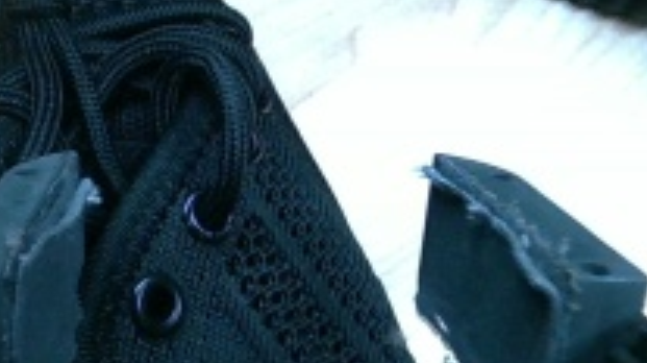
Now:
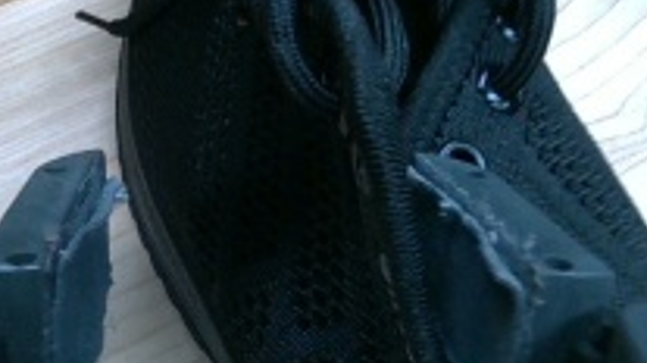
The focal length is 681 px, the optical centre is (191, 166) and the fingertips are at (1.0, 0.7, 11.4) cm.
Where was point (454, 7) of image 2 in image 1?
[171, 124]
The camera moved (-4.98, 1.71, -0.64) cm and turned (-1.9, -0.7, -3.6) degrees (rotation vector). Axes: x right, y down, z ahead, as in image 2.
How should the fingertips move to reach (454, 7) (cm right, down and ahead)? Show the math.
Same point in image 1: (171, 124)
Lens distortion: small
Corrected for the turn = (171, 124) rotated by (1.9, 0.7, 3.6) degrees = (183, 100)
Parallax in x = 183 - 454 = -271 px
Pixels from centre = 183 - 191 = -8 px
Depth = (focal length * move right - pixels from centre * move ahead) / parallax = (681 * (-4.98) - (-8) * (-0.64)) / (-271) = (-3391.38 - 5.12) / (-271) = -3396.5 / (-271) = 12.5 cm
Right of the camera = (x - centre x) * depth / focal length = (454 - 191) * 12.5 / 681 = 4.8 cm
Down from the camera = (y - centre y) * depth / focal length = (7 - 166) * 12.5 / 681 = -2.9 cm
Offset = (right, down, depth) - fingertips = (4.8, -2.9, 12.5) - (1.0, 0.7, 11.4) = (3.8, -3.6, 1.1) cm
Would closing now pinch that exact spot? no
